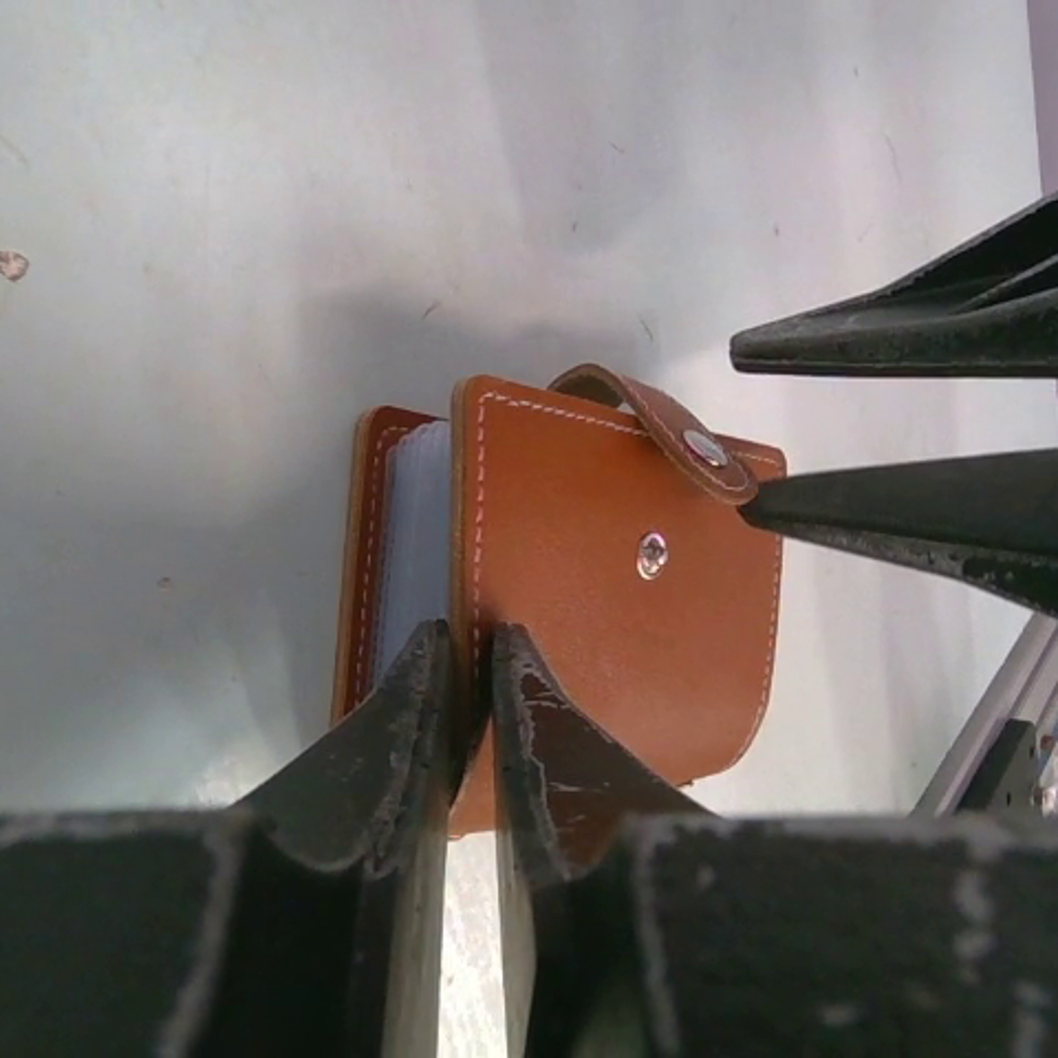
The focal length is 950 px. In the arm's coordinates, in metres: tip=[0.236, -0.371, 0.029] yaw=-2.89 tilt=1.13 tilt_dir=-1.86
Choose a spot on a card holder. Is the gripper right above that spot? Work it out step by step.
Card holder: at (609, 552)
Going straight down, the gripper lands at: (375, 636)
Offset right in the image ≈ 0.028 m
Offset up in the image ≈ 0.014 m
Image right, in the arm's axes = (cos(yaw), sin(yaw)) = (cos(-2.89), sin(-2.89)) = (-0.969, -0.249)
Image up, in the arm's axes = (-sin(yaw), cos(yaw)) = (0.249, -0.969)
Move = offset right · image right + offset up · image up = 0.028 · (-0.969, -0.249) + 0.014 · (0.249, -0.969) = (-0.024, -0.021) m
Goal = tip + move = (0.236, -0.371) + (-0.024, -0.021) = (0.212, -0.392) m
Distance to move = √((-0.024)² + (-0.021)²) = 0.032 m
Lined up (within 0.02 m)? 0.032 ≥ 0.02, so no
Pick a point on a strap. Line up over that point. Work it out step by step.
Strap: at (732, 479)
Going straight down, the gripper lands at: (375, 636)
Offset right in the image ≈ 0.047 m
Offset up in the image ≈ 0.027 m
Image right, in the arm's axes = (cos(yaw), sin(yaw)) = (cos(-2.89), sin(-2.89)) = (-0.969, -0.249)
Image up, in the arm's axes = (-sin(yaw), cos(yaw)) = (0.249, -0.969)
Move = offset right · image right + offset up · image up = 0.047 · (-0.969, -0.249) + 0.027 · (0.249, -0.969) = (-0.039, -0.038) m
Goal = tip + move = (0.236, -0.371) + (-0.039, -0.038) = (0.197, -0.409) m
Distance to move = √((-0.039)² + (-0.038)²) = 0.054 m
Lined up before the move (within 0.02 m)? 0.054 ≥ 0.02, so no
